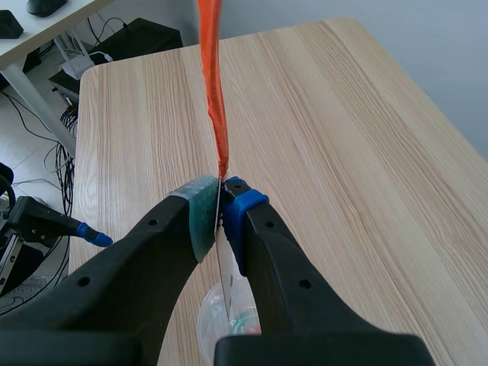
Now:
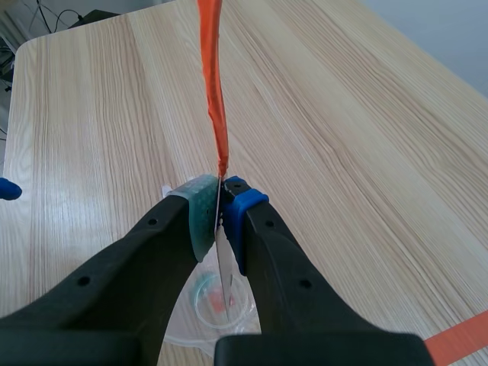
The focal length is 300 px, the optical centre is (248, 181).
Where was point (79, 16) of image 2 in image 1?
[124, 24]
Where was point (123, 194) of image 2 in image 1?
hidden
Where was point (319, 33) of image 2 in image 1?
[354, 89]
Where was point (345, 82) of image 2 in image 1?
[374, 145]
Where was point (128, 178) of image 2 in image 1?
hidden
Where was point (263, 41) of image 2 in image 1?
[303, 92]
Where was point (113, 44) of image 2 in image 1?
[167, 79]
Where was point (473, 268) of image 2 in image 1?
[467, 337]
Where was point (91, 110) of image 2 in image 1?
[147, 145]
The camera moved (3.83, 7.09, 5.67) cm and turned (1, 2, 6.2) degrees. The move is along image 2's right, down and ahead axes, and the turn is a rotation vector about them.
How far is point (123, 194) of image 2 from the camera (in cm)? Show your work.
Match in image 1: hidden, so can't triangulate
Depth ≈ 34.2 cm
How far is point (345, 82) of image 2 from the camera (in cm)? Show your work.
Match in image 1: (374, 145)
Lens distortion: small
With the camera's turn undone = (374, 145) rotated by (-1, -2, -6.2) degrees = (357, 138)
Parallax in y = 138 − 82 = 56 px
Pixels from centre = 138 − 181 = -43 px
Depth = (focal length × move down − pixels from centre × move ahead) ÷ parallax = (300 × 7.09 − (-43) × 5.67) ÷ 56 = (2127 − (-243.81)) ÷ 56 = 2370.81 ÷ 56 = 42.3 cm
